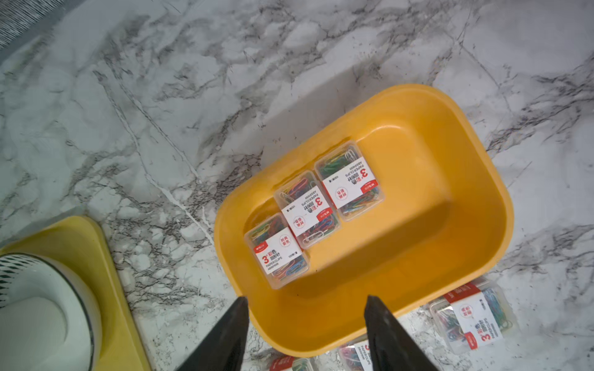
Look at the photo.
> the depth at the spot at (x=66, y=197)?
Somewhere near 288 mm.
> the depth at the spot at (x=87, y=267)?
Somewhere near 284 mm.
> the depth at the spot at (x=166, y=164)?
Somewhere near 265 mm.
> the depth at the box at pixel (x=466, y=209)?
Somewhere near 209 mm.
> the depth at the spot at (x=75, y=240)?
Somewhere near 284 mm.
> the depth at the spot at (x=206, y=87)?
Somewhere near 252 mm.
